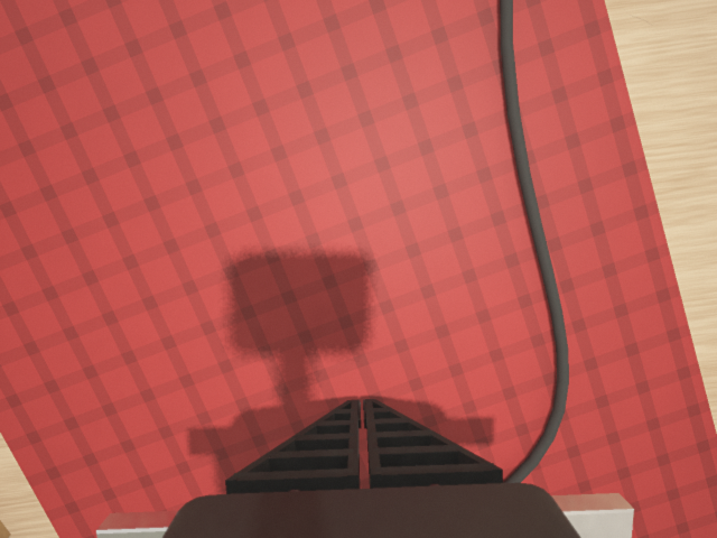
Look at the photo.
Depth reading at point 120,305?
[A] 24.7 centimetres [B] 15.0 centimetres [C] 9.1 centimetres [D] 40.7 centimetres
[B]
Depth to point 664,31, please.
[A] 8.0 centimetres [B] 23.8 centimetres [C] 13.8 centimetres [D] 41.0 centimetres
[C]
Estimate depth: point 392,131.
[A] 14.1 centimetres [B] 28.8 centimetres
[A]
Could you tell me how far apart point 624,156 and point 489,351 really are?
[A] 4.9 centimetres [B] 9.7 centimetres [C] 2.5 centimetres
[B]
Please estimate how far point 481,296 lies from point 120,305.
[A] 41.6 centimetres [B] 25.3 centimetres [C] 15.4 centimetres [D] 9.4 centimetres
[C]
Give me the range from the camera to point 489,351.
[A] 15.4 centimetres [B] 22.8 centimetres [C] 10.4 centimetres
[A]
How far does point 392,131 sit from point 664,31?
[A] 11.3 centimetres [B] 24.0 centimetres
[A]
